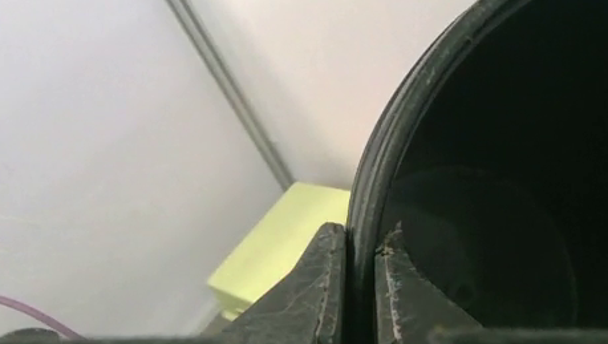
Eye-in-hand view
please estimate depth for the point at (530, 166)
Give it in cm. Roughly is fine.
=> The point at (530, 166) sits about 22 centimeters away.
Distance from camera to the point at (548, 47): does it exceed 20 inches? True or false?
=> False
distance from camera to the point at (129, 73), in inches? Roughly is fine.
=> Around 40 inches.
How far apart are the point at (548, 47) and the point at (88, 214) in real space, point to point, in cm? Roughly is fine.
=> roughly 93 centimeters
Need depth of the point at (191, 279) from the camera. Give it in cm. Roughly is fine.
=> It's 115 centimeters away.
